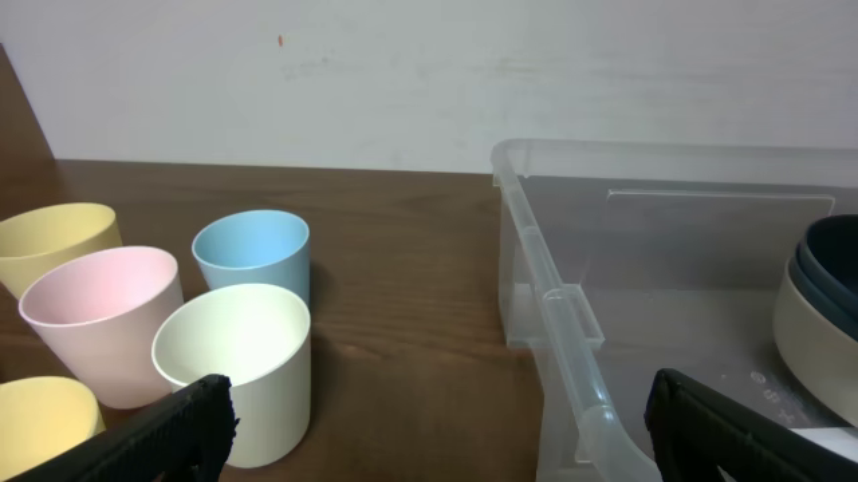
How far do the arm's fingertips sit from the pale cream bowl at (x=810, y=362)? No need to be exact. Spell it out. thirty-one centimetres
